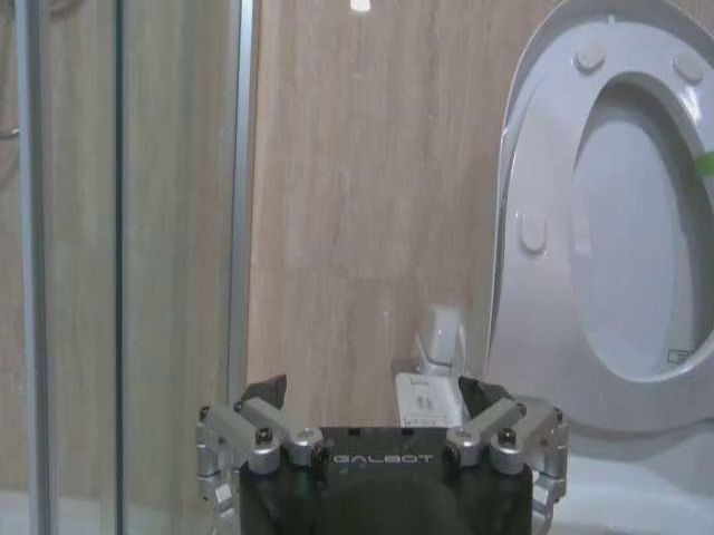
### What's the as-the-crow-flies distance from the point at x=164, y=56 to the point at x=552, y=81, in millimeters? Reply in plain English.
Measured in 3D, the distance from the point at x=164, y=56 to the point at x=552, y=81 is 513 millimeters.

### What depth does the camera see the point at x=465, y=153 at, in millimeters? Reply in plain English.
Seen from the camera, the point at x=465, y=153 lies at a depth of 773 millimeters.

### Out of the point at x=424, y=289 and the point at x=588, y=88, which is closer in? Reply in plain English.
Between the point at x=424, y=289 and the point at x=588, y=88, the one that comes first in depth is the point at x=588, y=88.

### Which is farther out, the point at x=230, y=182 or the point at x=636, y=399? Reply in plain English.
Between the point at x=230, y=182 and the point at x=636, y=399, the one lying at greater depth is the point at x=230, y=182.

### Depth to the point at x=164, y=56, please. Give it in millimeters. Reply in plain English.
In camera coordinates, the point at x=164, y=56 has a depth of 464 millimeters.

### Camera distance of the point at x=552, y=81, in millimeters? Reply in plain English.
By my estimate, the point at x=552, y=81 is 488 millimeters from the camera.

